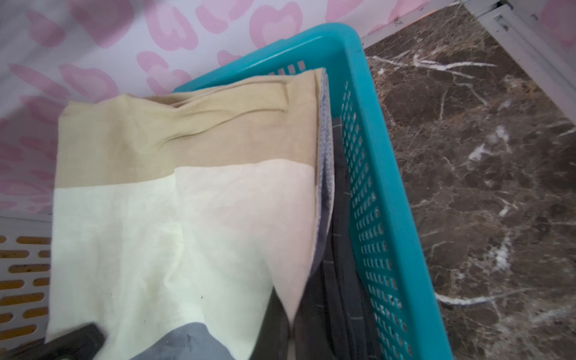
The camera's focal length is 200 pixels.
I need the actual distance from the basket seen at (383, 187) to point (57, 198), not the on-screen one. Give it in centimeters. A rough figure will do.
21 cm.
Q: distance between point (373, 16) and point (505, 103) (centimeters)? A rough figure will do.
20 cm.
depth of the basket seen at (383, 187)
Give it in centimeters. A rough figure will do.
12 cm.
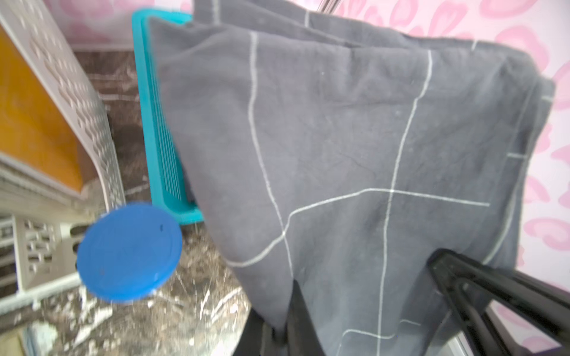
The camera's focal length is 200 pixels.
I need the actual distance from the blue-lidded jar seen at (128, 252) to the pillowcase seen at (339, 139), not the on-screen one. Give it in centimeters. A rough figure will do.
16 cm.
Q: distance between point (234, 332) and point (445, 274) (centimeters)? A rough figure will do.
33 cm.
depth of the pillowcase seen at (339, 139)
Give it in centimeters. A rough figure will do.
10 cm.
